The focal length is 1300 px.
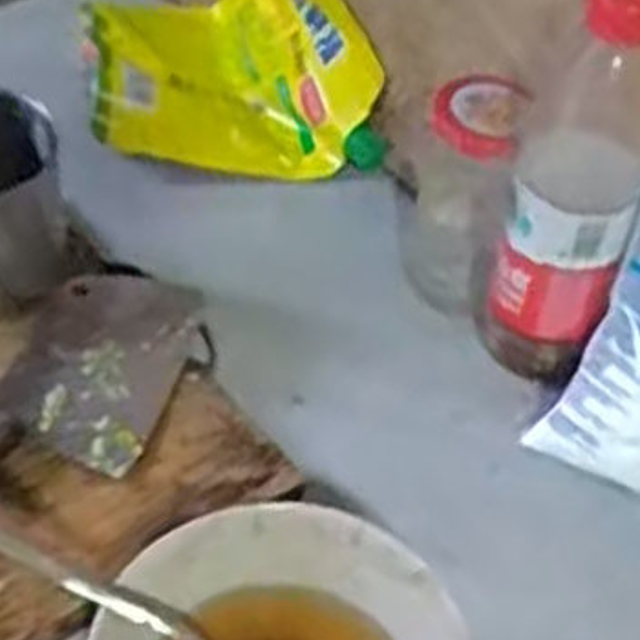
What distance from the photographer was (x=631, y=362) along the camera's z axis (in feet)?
2.07

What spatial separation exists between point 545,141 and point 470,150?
48 mm

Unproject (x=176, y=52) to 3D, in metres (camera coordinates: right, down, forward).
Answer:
(-0.089, -0.166, 0.839)

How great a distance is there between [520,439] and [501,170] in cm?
13.8

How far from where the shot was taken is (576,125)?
61.2cm

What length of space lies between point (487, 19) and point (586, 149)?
0.354ft

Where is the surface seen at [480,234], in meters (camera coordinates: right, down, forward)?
(0.090, -0.047, 0.737)

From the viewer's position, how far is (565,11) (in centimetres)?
65.1

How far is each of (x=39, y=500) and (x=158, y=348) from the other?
113 millimetres

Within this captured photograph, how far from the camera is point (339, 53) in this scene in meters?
0.80

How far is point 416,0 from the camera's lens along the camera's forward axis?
28.74 inches

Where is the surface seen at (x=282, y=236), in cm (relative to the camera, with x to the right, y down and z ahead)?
(-2.4, -5.2, 84.2)

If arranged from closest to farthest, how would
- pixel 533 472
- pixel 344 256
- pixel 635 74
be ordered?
1. pixel 635 74
2. pixel 533 472
3. pixel 344 256

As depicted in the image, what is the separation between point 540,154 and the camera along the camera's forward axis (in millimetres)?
623

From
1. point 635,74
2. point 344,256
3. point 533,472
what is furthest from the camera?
point 344,256

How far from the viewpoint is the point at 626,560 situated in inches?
24.68

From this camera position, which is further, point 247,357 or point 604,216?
point 247,357

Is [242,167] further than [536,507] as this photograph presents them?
Yes

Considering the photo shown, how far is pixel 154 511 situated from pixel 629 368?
0.24 m

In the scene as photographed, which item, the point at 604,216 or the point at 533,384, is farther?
the point at 533,384

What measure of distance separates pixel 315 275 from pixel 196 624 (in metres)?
0.35

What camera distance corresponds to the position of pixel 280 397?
68.5 centimetres

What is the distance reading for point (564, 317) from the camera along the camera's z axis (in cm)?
67.2
